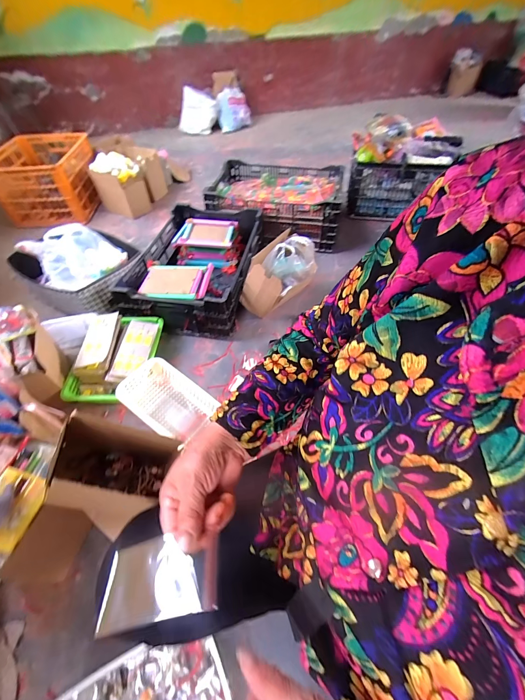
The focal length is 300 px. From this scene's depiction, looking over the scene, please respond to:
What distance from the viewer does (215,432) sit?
324 mm

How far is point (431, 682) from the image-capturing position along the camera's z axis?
0.538ft

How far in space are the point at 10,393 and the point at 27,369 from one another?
0.113 m

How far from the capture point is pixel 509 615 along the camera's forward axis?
0.142 meters

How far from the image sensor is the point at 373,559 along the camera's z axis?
20.1 cm

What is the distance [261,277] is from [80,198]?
1.507m

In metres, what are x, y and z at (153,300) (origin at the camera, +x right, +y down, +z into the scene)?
(-0.372, -0.169, 1.021)

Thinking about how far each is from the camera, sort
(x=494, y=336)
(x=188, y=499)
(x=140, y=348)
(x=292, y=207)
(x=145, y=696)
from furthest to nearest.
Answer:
(x=292, y=207) → (x=140, y=348) → (x=145, y=696) → (x=188, y=499) → (x=494, y=336)

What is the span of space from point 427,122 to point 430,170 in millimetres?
232

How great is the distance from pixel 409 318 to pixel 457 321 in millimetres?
25

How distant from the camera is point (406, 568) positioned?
0.584 ft

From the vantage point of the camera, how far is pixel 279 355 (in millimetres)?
383

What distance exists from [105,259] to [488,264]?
1.279 m

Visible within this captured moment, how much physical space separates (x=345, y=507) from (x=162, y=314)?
0.974 meters

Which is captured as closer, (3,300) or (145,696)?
(145,696)

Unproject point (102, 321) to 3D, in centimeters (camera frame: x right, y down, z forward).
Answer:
(-52.9, -9.6, 99.0)

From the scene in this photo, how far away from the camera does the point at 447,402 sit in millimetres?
176

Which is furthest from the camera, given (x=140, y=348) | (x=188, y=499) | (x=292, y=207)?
(x=292, y=207)

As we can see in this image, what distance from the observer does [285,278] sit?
3.479ft

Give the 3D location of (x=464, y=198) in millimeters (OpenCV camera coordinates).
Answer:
(124, -93, 183)

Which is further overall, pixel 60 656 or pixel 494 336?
pixel 60 656

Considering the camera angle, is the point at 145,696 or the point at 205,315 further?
the point at 205,315

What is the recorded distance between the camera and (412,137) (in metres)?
1.405
